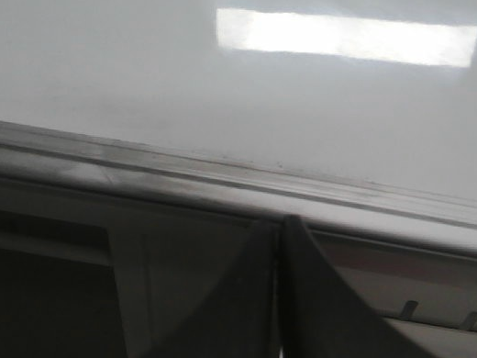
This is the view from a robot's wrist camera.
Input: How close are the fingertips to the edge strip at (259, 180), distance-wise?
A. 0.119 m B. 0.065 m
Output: B.
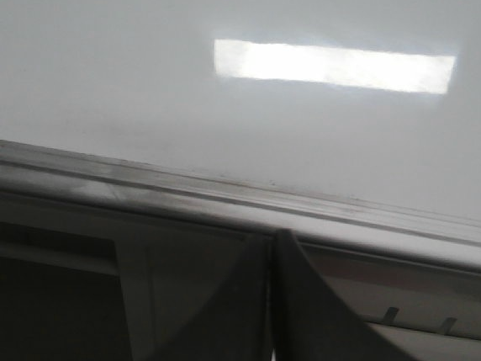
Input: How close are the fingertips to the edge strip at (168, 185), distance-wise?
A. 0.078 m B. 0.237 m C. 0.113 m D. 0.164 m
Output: A.
